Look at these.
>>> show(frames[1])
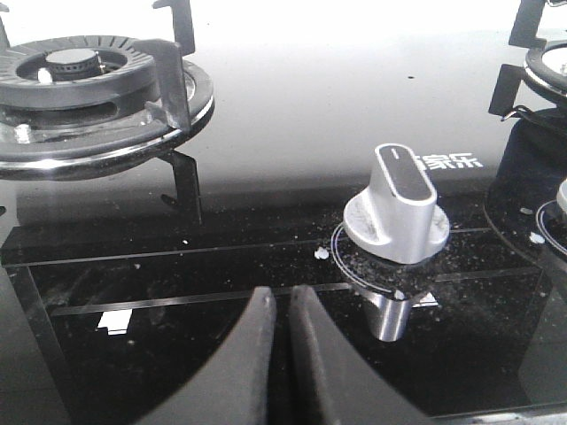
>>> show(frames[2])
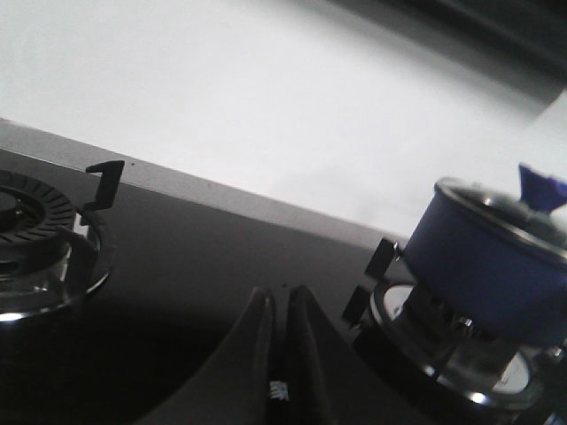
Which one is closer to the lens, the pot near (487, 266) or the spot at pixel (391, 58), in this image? the pot near (487, 266)
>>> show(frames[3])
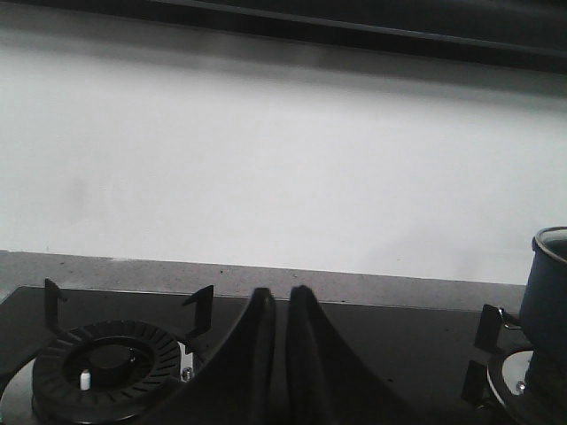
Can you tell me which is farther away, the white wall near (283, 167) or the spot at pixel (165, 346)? the white wall near (283, 167)
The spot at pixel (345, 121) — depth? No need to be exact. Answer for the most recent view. roughly 57 centimeters
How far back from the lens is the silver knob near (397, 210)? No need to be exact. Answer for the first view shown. roughly 16 centimeters
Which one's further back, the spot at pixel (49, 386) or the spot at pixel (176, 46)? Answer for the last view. the spot at pixel (176, 46)
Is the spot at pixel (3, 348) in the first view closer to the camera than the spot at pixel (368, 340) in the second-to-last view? yes
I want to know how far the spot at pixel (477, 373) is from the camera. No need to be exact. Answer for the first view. roughly 14 centimeters
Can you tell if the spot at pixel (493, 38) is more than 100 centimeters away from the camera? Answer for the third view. no
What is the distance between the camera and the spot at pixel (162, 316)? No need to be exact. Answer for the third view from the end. roughly 16 centimeters
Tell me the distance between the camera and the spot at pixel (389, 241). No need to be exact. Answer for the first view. roughly 16 centimeters
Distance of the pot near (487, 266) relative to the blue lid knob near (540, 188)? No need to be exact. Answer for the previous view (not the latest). roughly 9 centimeters
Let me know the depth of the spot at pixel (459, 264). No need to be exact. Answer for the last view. roughly 64 centimeters
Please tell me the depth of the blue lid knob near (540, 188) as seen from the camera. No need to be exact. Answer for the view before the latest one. roughly 37 centimeters
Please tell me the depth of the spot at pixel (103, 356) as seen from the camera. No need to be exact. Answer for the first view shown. roughly 15 centimeters
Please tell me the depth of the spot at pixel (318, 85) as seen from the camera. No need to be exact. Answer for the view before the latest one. roughly 58 centimeters
